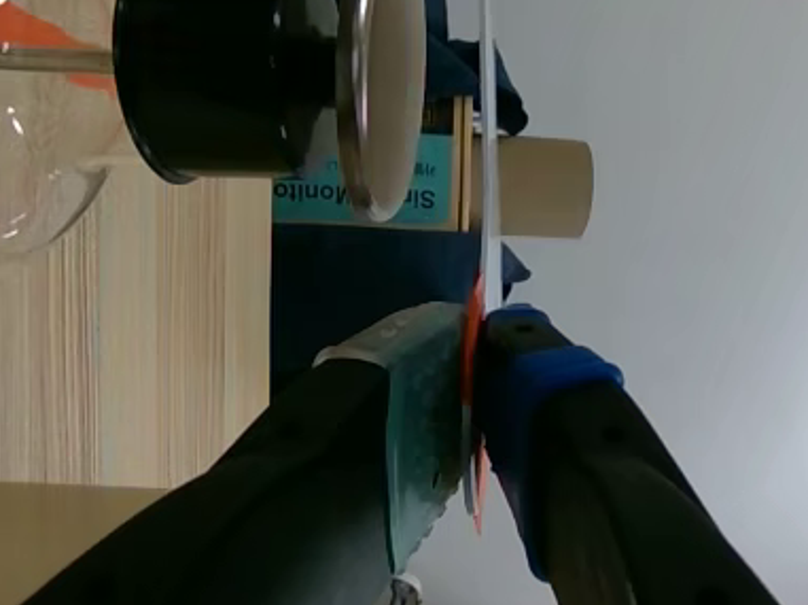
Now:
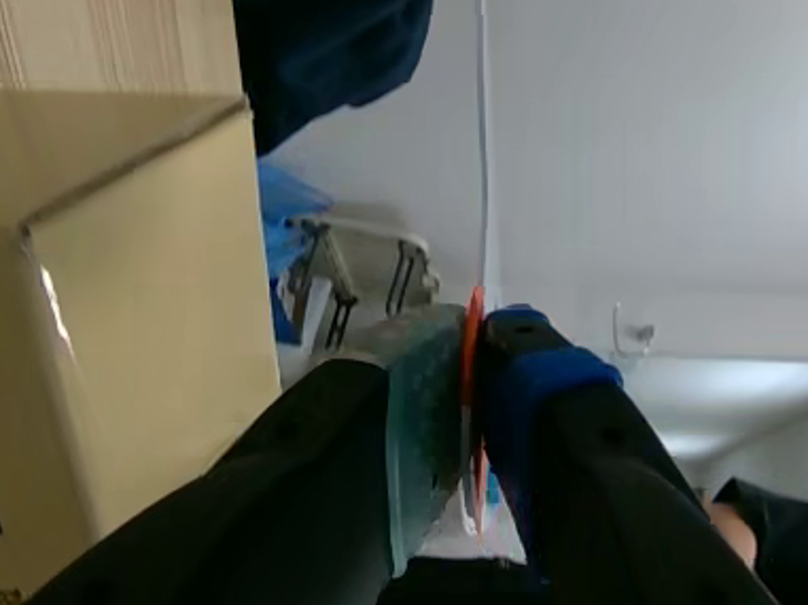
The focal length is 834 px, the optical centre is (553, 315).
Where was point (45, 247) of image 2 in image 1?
out of view
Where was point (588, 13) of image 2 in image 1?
hidden
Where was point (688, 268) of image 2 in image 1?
out of view
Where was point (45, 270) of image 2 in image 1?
out of view
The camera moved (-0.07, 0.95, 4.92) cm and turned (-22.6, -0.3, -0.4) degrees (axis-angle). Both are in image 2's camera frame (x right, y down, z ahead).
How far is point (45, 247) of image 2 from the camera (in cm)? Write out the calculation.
Same point in image 1: out of view, so can't triangulate
Depth ≈ 12.8 cm
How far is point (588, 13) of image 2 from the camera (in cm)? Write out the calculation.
Same point in image 1: hidden, so can't triangulate
Depth ≈ 135.0 cm
